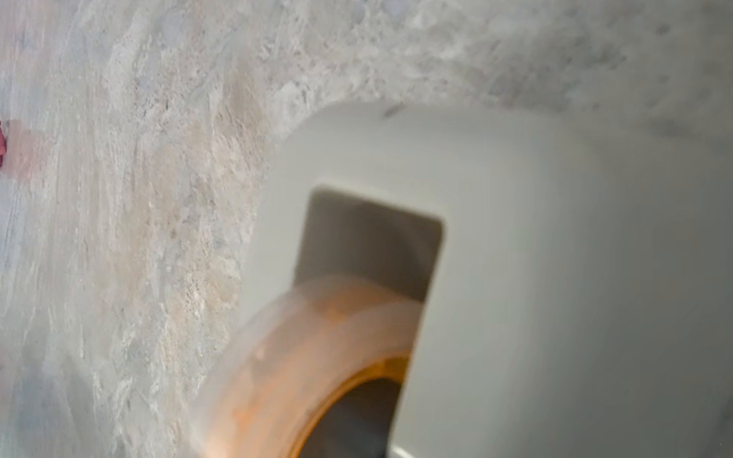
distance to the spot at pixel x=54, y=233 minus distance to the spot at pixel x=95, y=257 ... 0.061 m
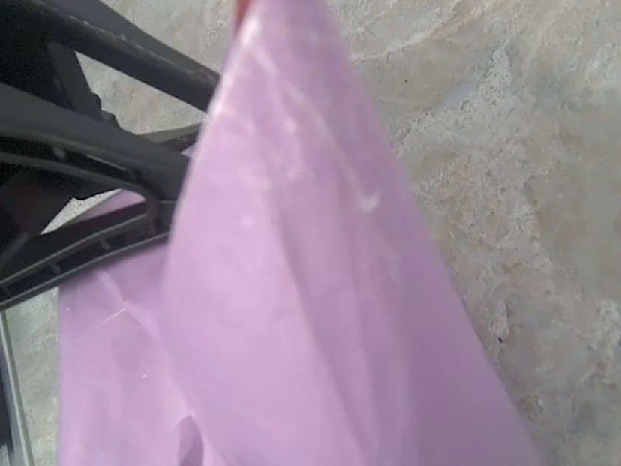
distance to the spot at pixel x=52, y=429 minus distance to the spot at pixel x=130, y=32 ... 0.213 m
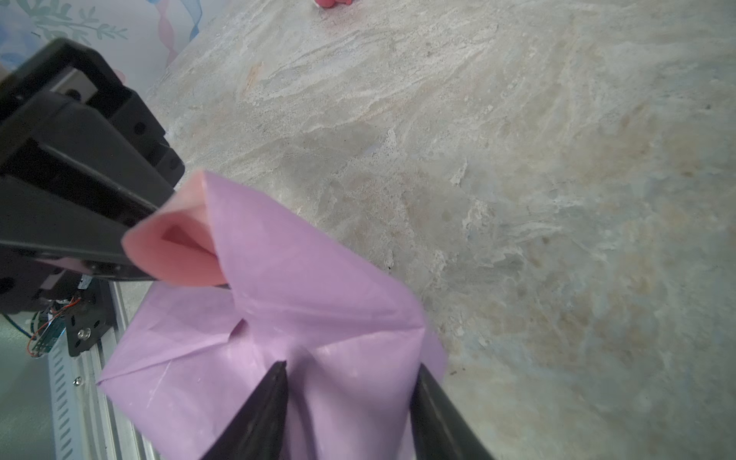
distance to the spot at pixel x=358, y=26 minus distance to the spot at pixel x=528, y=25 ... 0.079 m
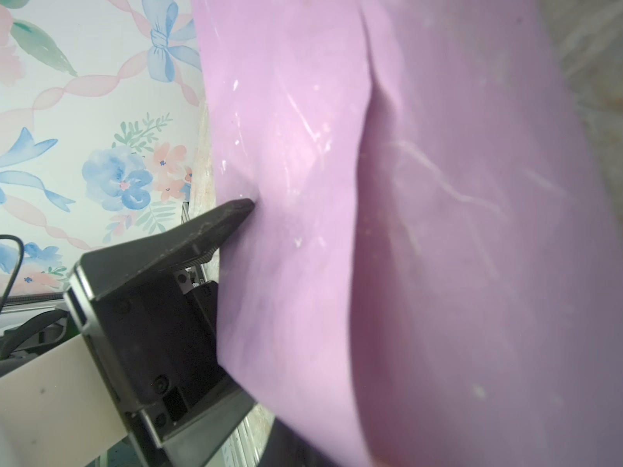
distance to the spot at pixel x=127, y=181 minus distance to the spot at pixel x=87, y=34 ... 0.149 m
